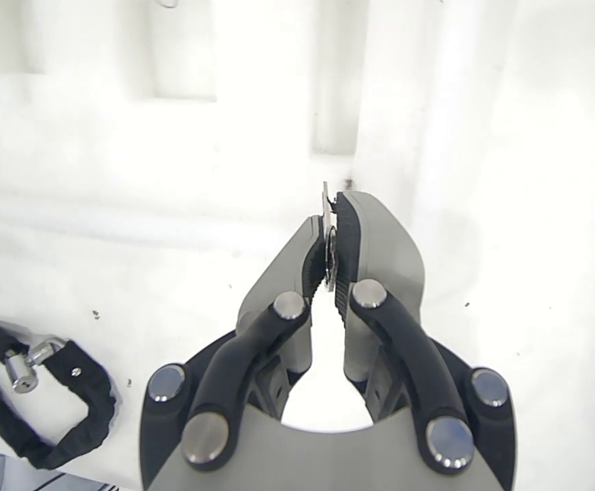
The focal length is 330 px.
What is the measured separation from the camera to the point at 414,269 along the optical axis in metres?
0.10

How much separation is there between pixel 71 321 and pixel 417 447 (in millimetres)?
345

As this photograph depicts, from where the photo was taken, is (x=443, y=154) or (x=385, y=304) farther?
(x=443, y=154)

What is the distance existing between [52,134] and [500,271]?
0.943ft

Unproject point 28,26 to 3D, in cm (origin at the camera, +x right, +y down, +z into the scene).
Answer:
(-14.4, -11.5, 17.1)

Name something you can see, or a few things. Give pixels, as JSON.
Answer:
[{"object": "small metal key", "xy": [326, 215]}]

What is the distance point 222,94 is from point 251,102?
16 millimetres

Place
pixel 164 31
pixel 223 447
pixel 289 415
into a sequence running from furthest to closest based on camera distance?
pixel 289 415
pixel 164 31
pixel 223 447

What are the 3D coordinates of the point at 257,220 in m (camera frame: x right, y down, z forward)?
(-0.023, -0.013, 0.188)

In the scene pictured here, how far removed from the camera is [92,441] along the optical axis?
1.194 ft

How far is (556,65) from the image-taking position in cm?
14.4

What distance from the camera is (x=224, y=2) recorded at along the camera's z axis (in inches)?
5.67

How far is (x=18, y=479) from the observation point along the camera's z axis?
650mm

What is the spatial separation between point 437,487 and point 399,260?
57 mm

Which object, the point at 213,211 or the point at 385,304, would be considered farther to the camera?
the point at 213,211

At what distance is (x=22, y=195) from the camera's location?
0.692 ft

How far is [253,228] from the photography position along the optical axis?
0.19 m

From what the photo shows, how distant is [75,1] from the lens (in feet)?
0.52
